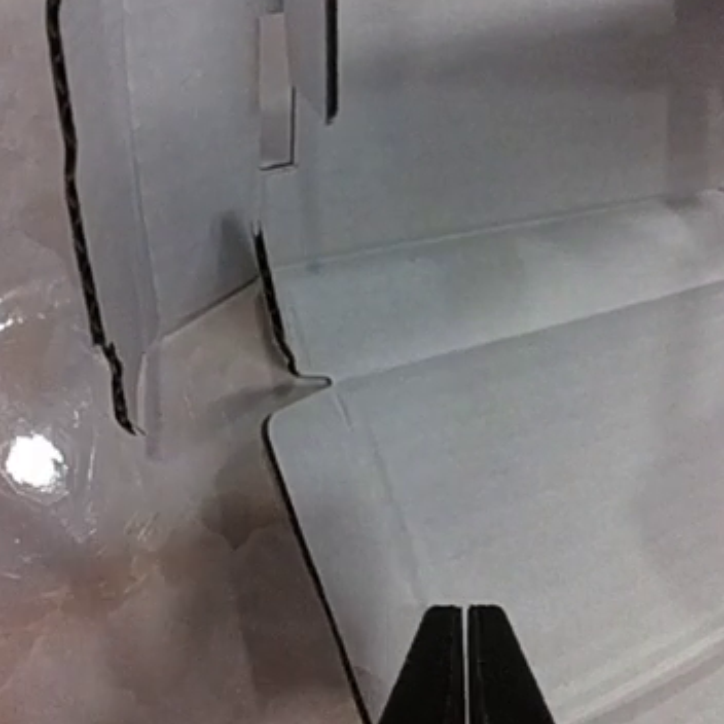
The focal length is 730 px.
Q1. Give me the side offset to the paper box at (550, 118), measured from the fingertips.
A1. right by 1.9 cm

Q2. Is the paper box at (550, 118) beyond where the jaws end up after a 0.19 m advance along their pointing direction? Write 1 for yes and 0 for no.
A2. 0

